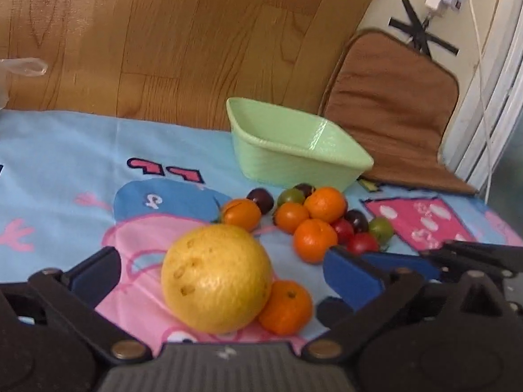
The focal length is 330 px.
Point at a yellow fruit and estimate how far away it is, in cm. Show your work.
Location: (217, 274)
Edges: (163, 295), (270, 263)
Span in the image = √((270 − 163)² + (295 − 263)²) = 112 px
Actual span ≈ 6.1 cm
Distance = focal length × actual span ÷ span in the image = 330 × 6.1 ÷ 112 = 18.0 cm
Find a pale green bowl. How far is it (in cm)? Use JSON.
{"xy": [283, 147], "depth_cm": 32.4}
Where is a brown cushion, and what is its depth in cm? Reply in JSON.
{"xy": [390, 95], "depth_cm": 55.1}
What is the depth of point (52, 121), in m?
0.36
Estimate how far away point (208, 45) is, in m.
0.45
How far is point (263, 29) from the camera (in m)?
0.45
